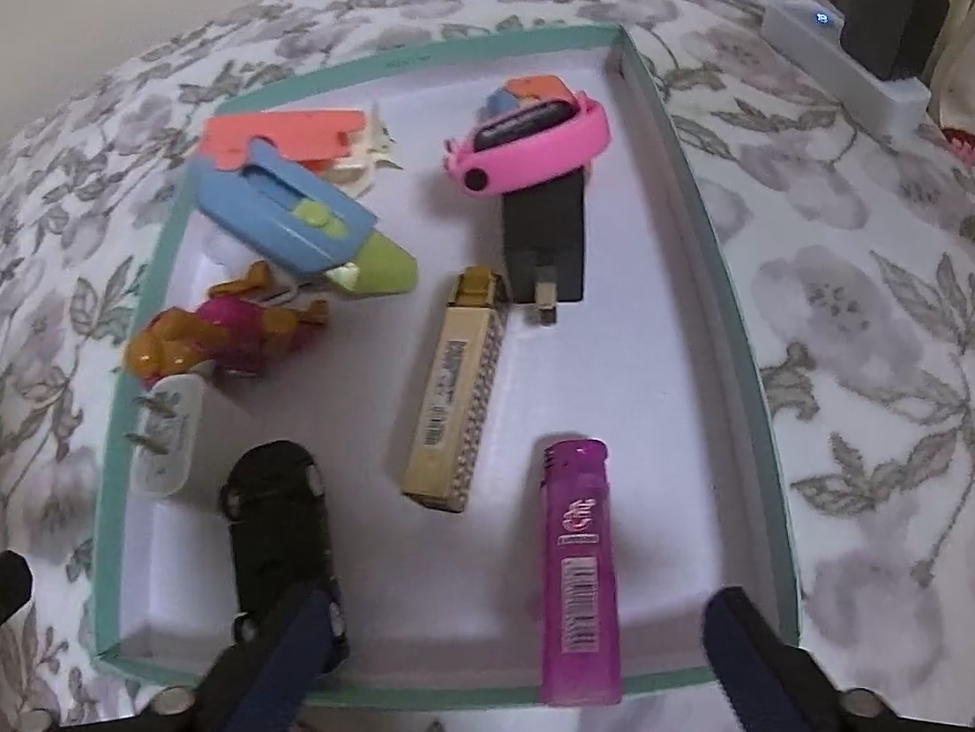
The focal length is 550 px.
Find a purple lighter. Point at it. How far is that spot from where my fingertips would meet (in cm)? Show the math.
Where the fingertips would meet: pixel (516, 590), depth: about 12.9 cm
Purple lighter: pixel (578, 565), depth: about 14.0 cm
Ahead = object depth - fingertip depth = 14.0 - 12.9 = 1.1 cm
Right of the fingertips: about 1.6 cm
Down from the fingertips: about -0.3 cm
Distance = sqrt(ahead^2 + right^2 + down^2) = sqrt(1.1^2 + 1.6^2 + (-0.3)^2) = 2.0 cm
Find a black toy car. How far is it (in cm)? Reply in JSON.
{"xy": [273, 497], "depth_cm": 15.8}
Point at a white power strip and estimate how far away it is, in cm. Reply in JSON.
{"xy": [798, 26], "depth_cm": 22.7}
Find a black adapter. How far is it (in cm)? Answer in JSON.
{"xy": [881, 43], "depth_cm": 18.2}
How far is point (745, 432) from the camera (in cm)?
16.3
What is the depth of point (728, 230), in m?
0.207
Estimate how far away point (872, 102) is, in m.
0.214
